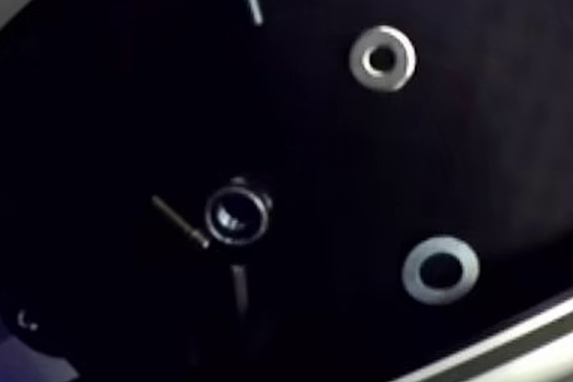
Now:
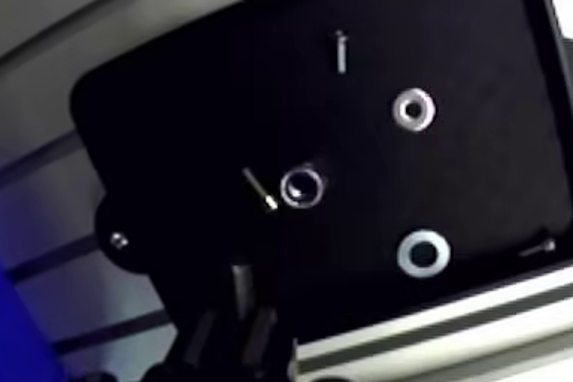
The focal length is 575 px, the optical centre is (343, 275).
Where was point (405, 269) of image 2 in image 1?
[418, 296]
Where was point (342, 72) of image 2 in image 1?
[260, 23]
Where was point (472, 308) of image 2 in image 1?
[522, 328]
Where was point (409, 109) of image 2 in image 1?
[376, 60]
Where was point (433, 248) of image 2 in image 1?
[453, 260]
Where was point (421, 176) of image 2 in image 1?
[416, 159]
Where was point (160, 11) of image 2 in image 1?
[2, 5]
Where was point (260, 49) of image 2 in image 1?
[137, 21]
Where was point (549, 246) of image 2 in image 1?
out of view
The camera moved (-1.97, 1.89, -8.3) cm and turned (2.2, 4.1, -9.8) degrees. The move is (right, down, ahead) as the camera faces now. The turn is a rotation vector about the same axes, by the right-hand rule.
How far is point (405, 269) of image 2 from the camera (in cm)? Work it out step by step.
Same point in image 1: (418, 296)
Lens distortion: small
Corrected for the turn = (418, 296) rotated by (-2.2, -4.1, 9.8) degrees = (370, 327)
Shift in y = 327 - 269 = 58 px
Pixels from centre = 327 - 275 = 52 px
Depth = (focal length * move down - pixels from centre * move ahead) / shift = (575 * 1.89 - 52 * (-8.3)) / 58 = (1086.75 - (-431.6)) / 58 = 1518.35 / 58 = 26.2 cm
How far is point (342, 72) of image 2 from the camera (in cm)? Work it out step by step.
Same point in image 1: (260, 23)
Lens distortion: too large to triangulate
Depth: about 22.3 cm
